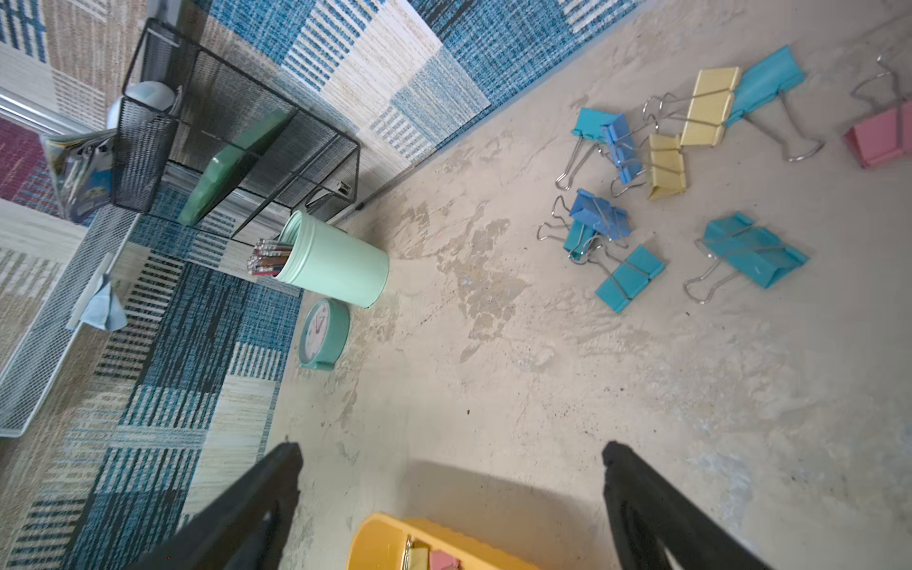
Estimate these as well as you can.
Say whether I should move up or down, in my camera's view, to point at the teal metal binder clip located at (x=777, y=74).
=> Up, in the image.
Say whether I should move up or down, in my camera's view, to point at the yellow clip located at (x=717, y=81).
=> Up, in the image.
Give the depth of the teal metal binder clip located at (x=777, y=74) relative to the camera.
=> Roughly 23.8 cm.
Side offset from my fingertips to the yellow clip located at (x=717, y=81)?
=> It comes to 20.0 cm to the right.
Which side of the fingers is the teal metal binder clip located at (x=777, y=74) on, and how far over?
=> I'd say 24.0 cm to the right.
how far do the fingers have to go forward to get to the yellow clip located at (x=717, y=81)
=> Close to 21.9 cm.
